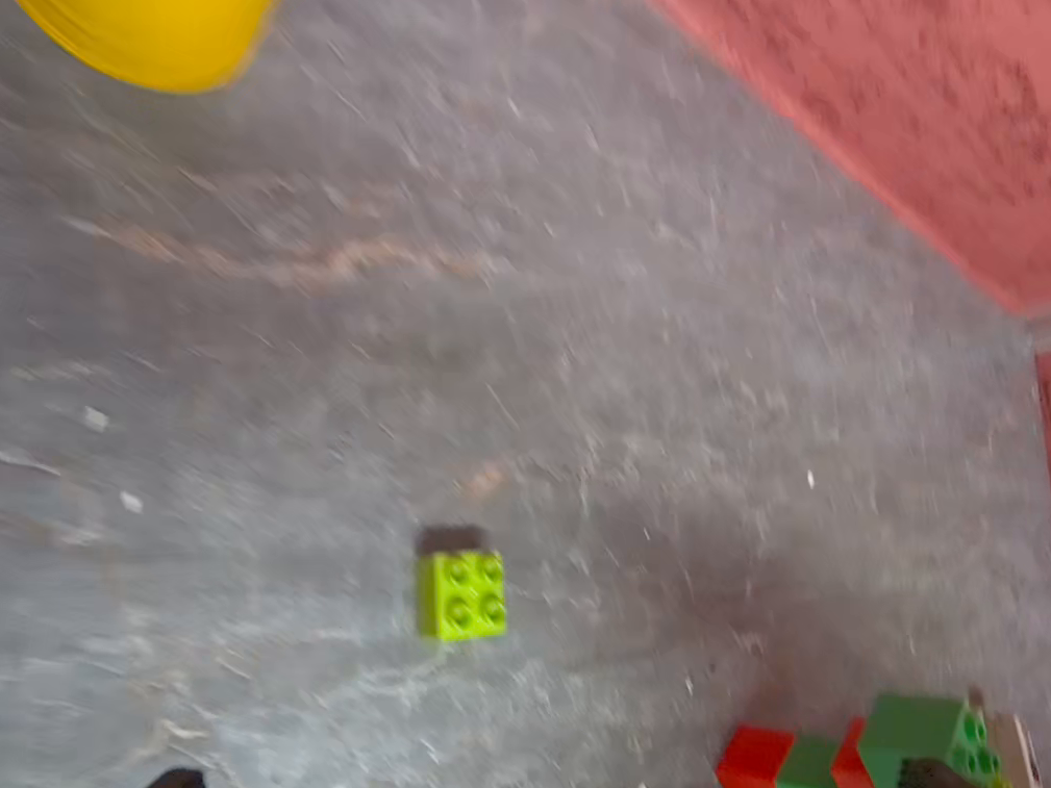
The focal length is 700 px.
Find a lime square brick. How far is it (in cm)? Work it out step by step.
Pixel: (459, 581)
Edge pixels: (418, 598), (504, 593)
Span in the image = √((504 - 418)² + (598 - 593)²) = 86 px
Real span ≈ 3.6 cm
Depth = focal length · real span / span in the image = 700 · 3.6 / 86 = 29.3 cm
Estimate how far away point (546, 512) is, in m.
0.35
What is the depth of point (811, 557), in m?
0.48
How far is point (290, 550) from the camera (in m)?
0.27
